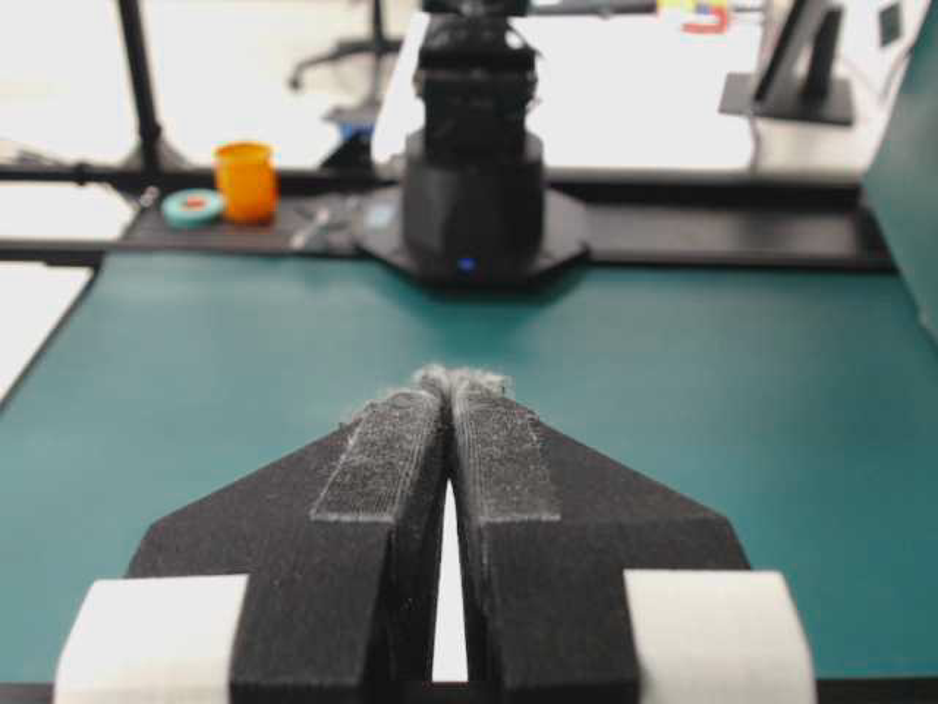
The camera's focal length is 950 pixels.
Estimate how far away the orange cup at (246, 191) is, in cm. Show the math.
Actual span ≈ 7.8 cm
Edges: (242, 143), (250, 223)
Span in pixels = √((250 - 242)² + (223 - 143)²) = 80 px
Depth = focal length · actual span / span in pixels = 950 · 7.8 / 80 = 92.6 cm
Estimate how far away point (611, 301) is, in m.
0.778
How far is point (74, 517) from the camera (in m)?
0.559
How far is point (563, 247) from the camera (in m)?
0.794
